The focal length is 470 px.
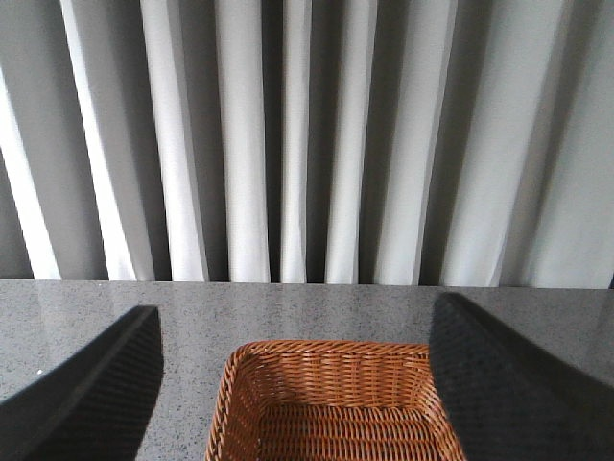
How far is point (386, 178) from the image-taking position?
664 millimetres

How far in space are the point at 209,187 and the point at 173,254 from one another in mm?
119

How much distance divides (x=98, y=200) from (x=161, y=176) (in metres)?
0.096

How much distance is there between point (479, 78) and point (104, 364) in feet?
2.006

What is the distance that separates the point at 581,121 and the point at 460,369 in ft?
2.092

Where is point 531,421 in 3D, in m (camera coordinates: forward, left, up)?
(0.072, -0.034, -0.032)

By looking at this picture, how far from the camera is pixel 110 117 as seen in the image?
0.620 m

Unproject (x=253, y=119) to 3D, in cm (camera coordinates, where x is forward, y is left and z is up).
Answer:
(62.4, 7.1, 11.9)

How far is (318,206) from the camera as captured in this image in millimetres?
700

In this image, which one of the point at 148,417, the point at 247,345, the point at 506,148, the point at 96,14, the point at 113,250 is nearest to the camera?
the point at 148,417

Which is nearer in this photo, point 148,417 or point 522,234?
point 148,417

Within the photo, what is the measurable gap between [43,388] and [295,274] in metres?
0.661

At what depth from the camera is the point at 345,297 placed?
0.702 meters

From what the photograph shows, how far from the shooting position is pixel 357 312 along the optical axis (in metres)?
0.669

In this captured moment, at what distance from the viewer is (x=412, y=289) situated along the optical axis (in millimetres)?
723

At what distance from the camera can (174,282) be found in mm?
722

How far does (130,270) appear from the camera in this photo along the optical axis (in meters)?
0.710

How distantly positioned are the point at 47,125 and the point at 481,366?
0.690m

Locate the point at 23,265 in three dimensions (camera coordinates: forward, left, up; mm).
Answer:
(755, 452, -89)

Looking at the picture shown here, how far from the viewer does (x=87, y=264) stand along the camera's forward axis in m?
0.747

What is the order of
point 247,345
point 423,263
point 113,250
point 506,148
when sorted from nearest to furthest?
point 247,345
point 506,148
point 113,250
point 423,263

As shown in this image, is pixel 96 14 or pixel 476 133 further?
pixel 476 133

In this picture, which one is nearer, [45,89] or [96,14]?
[96,14]
